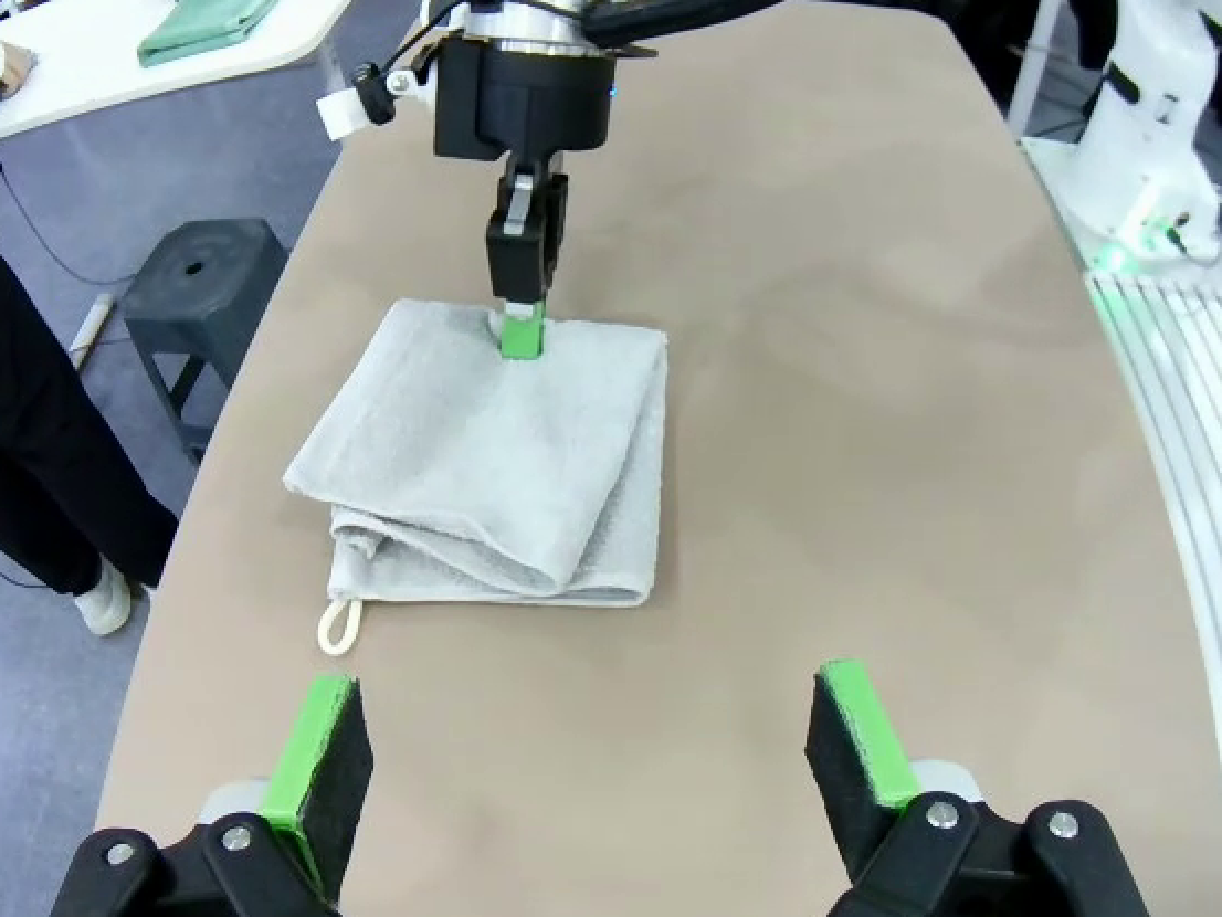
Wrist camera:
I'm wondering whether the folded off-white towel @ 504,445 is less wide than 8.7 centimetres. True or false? false
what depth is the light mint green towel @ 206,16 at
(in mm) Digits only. 840
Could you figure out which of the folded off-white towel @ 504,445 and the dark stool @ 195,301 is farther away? dark stool
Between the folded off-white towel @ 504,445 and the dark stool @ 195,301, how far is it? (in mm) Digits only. 1079
